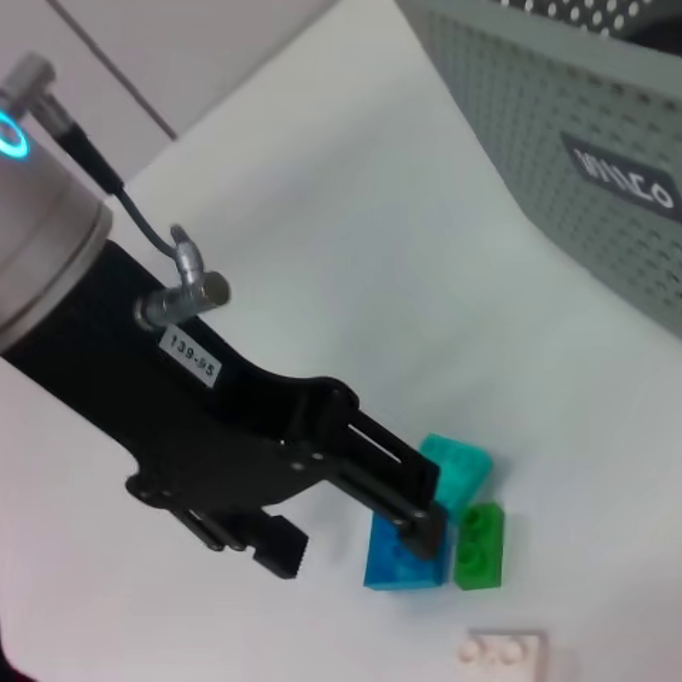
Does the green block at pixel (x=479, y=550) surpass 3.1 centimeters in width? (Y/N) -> N
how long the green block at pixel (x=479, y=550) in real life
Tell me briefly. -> I make the green block at pixel (x=479, y=550) about 3.3 centimeters.
